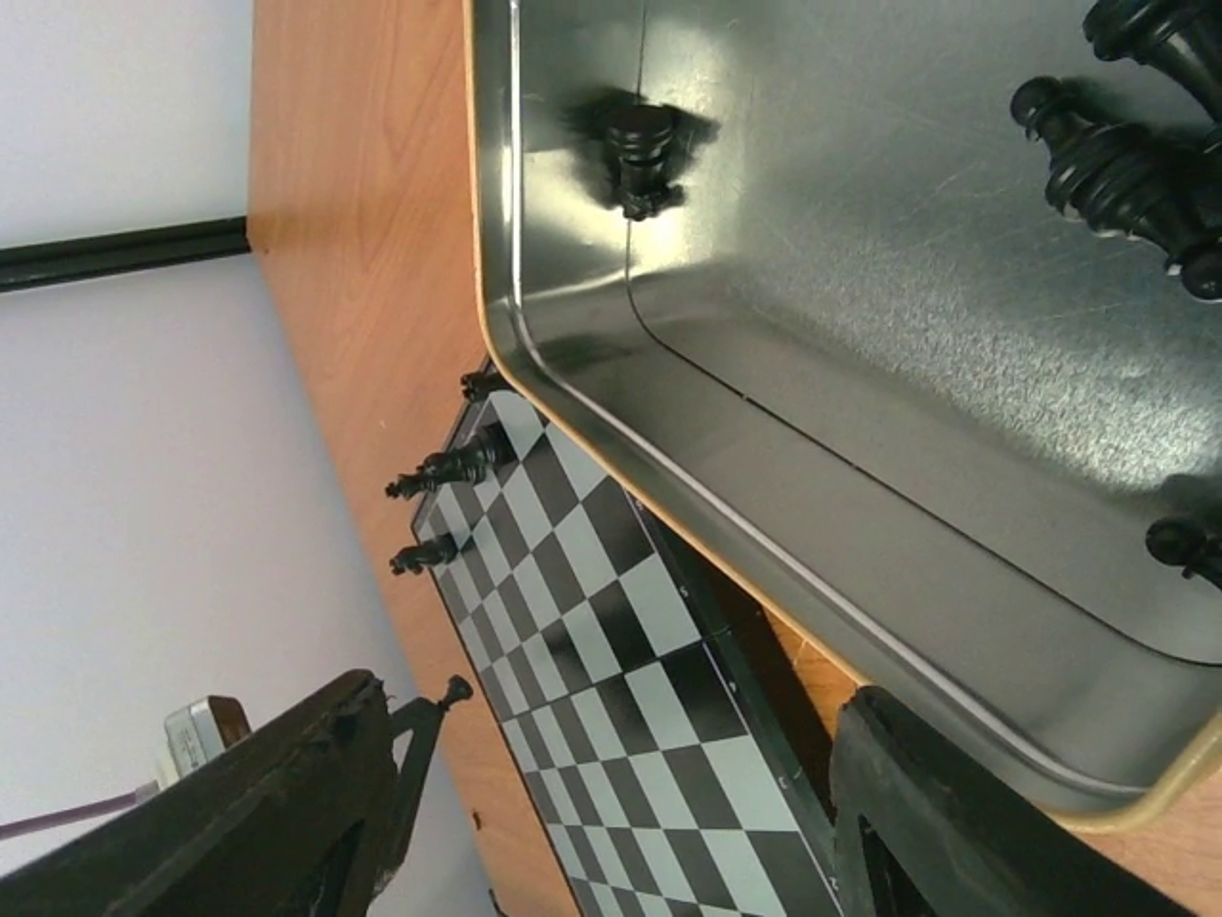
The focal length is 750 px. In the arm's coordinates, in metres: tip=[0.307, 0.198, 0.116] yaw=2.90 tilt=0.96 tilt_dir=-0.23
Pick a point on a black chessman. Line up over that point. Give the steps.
Black chessman: pixel (468, 463)
Spot straight below the gripper: (1049, 475)
Error right in the picture ≈ -0.216 m
Error up in the picture ≈ -0.082 m
Picture right, in the arm's axes = (cos(yaw), sin(yaw)) = (cos(2.90), sin(2.90)) = (-0.971, 0.239)
Picture up, in the arm's axes = (-sin(yaw), cos(yaw)) = (-0.239, -0.971)
Move = error right · picture right + error up · picture up = -0.216 · (-0.971, 0.239) + (-0.082) · (-0.239, -0.971) = (0.229, 0.028) m
Target = tip + move = (0.307, 0.198) + (0.229, 0.028) = (0.536, 0.226) m
Distance to move = √(0.229² + 0.028²) = 0.231 m
Already lined up (within 0.02 m)? 0.231 ≥ 0.02, so no
